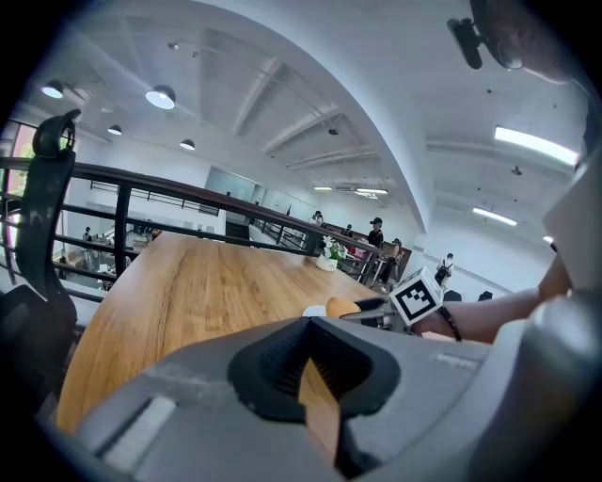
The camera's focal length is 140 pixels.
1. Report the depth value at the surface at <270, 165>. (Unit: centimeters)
558.5 centimeters
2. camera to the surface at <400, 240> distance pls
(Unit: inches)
169.4 inches
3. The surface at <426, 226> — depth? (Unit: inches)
131.9 inches
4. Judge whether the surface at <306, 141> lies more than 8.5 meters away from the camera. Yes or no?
no
